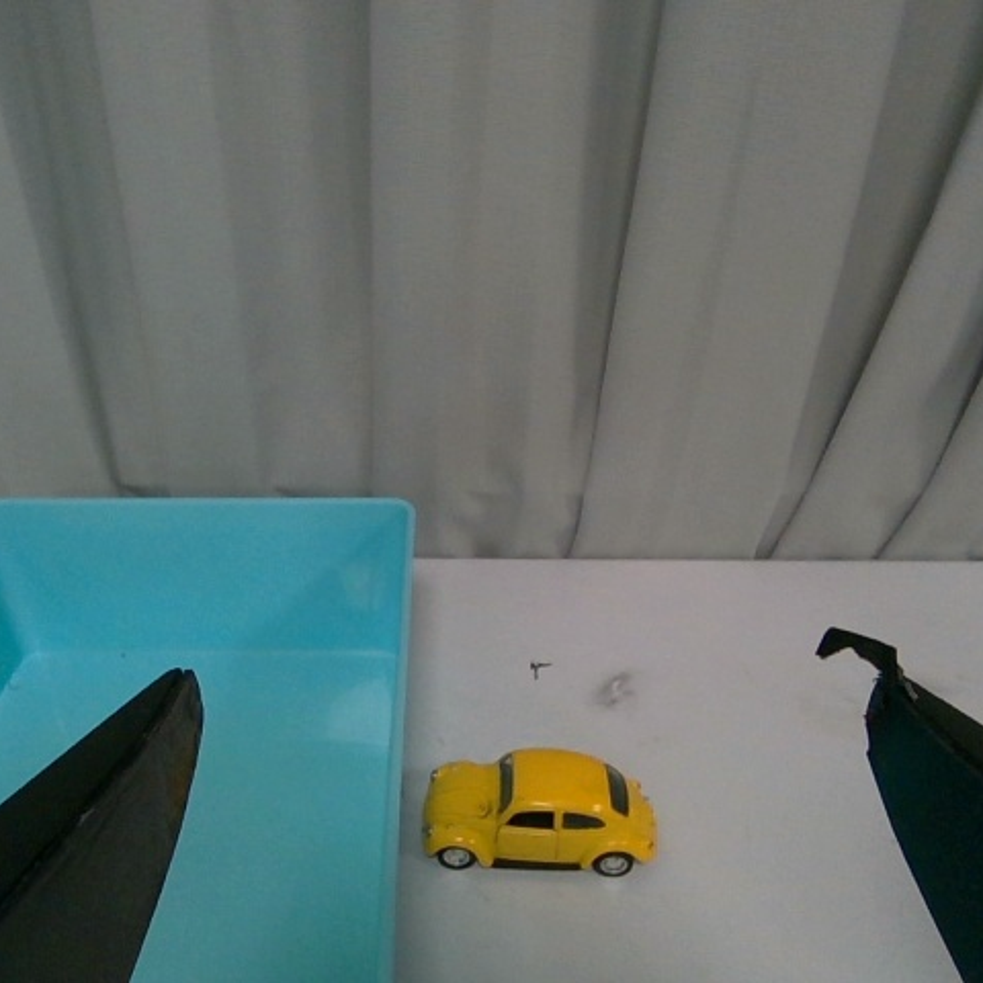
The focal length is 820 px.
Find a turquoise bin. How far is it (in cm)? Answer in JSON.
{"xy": [37, 613], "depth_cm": 47.3}
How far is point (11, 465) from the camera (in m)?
0.514
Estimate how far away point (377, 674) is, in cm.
47.1
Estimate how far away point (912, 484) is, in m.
0.538
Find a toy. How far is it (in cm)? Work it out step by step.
Position in the image: (547, 807)
Endpoints: (425, 806), (654, 815)
Span in pixels = sqrt((654 - 425)^2 + (815 - 806)^2) = 229 px
True span: about 10.3 cm
Depth = focal length * true span / span in pixels = 820 * 10.3 / 229 = 36.9 cm
